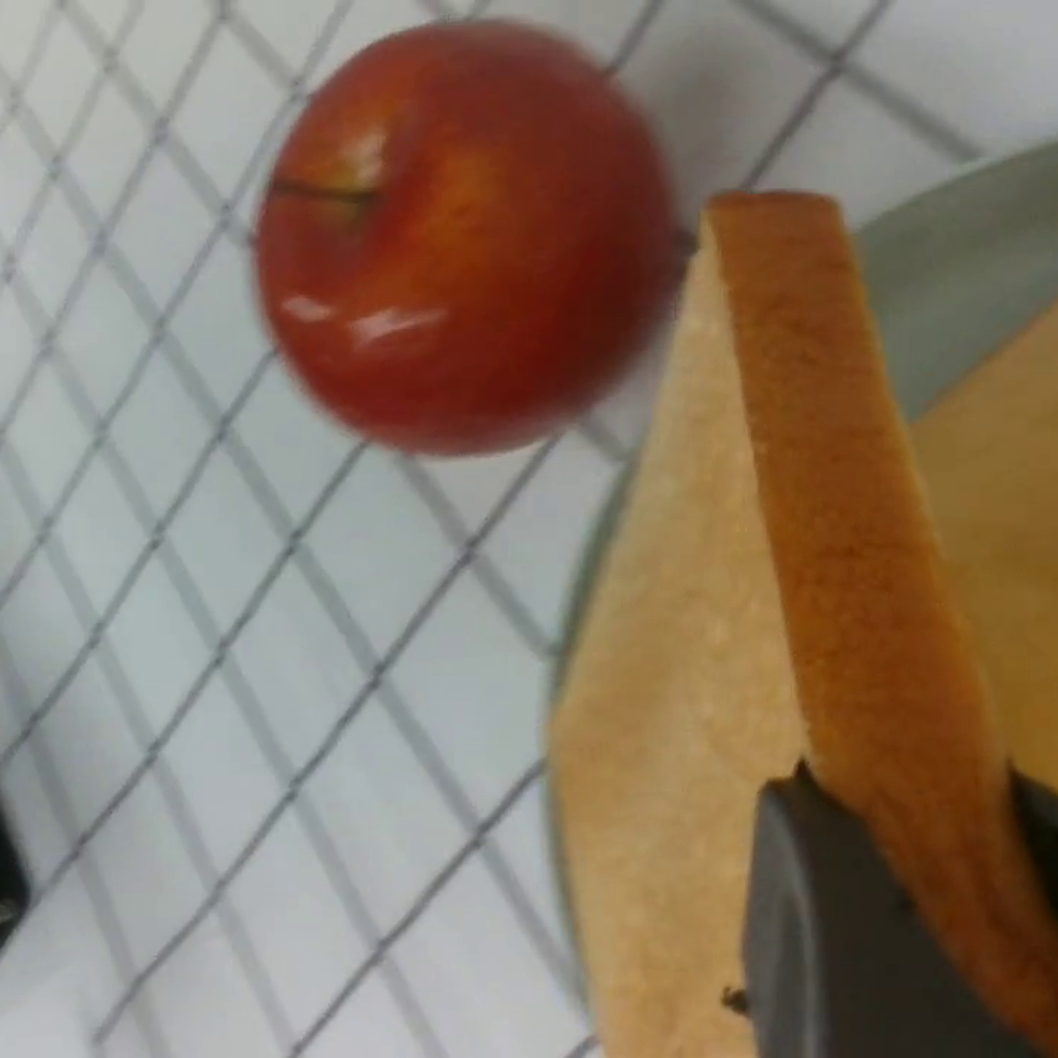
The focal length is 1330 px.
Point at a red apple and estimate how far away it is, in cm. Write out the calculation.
Location: (466, 262)
Opposite edges: (310, 393), (616, 87)
Size in the image = sqrt((616 - 310)**2 + (393 - 87)**2) = 433 px
True size ~ 7.8 cm
Distance = focal length * true size / size in the image = 1330 * 7.8 / 433 = 24.0 cm
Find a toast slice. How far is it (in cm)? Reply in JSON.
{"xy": [773, 644], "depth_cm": 10.8}
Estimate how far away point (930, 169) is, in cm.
23.6
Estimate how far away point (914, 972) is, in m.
0.080
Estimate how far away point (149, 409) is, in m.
0.402
